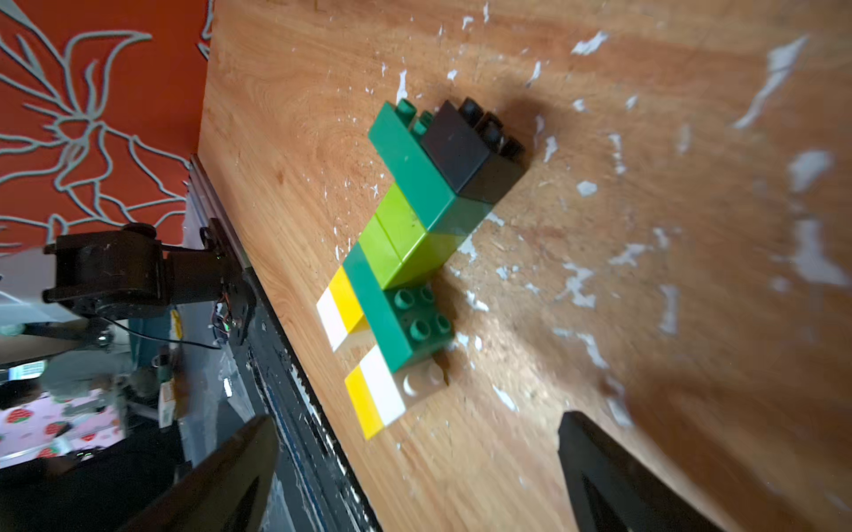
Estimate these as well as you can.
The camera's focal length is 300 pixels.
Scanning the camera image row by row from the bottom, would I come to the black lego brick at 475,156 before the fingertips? No.
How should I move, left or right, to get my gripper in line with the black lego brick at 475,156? Right.
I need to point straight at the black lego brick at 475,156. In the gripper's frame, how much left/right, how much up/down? 0.8 inches right, 2.8 inches up.
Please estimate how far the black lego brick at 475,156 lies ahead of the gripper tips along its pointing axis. Approximately 2.1 inches.
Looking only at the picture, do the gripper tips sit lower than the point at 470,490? No.
